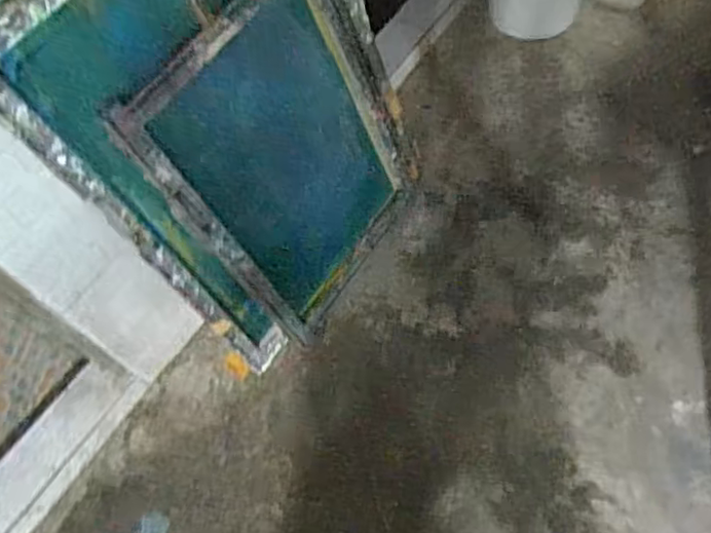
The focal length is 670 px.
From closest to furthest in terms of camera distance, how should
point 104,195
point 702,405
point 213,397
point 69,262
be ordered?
point 104,195
point 69,262
point 702,405
point 213,397

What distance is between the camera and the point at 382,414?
140.7 centimetres

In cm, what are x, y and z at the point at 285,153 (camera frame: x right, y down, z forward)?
(-13.3, -21.4, 128.4)

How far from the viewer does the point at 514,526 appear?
50.00 inches

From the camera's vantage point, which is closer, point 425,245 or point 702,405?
point 702,405

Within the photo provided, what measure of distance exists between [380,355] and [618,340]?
50.5 cm

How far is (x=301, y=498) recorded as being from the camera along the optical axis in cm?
134.0

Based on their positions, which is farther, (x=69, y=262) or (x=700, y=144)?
(x=700, y=144)

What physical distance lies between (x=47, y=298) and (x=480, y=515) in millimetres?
880

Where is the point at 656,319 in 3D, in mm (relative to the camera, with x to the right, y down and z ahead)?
(643, 114, 1399)

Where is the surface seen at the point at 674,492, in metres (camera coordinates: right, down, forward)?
(0.603, 0.427, 1.233)

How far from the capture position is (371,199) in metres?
1.47

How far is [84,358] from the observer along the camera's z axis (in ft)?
4.75

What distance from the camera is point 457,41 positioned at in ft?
5.79

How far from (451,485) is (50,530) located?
783 millimetres

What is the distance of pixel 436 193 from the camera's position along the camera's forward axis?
164.6 cm

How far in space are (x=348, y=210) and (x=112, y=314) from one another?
511 mm

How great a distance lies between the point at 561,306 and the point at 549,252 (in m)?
0.14

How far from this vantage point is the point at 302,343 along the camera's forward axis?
1.46m

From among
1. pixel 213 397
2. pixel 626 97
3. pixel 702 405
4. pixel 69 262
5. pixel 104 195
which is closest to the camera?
pixel 104 195

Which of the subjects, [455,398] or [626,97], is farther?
[626,97]

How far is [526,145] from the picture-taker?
1.66m

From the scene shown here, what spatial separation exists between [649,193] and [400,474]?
0.88 metres
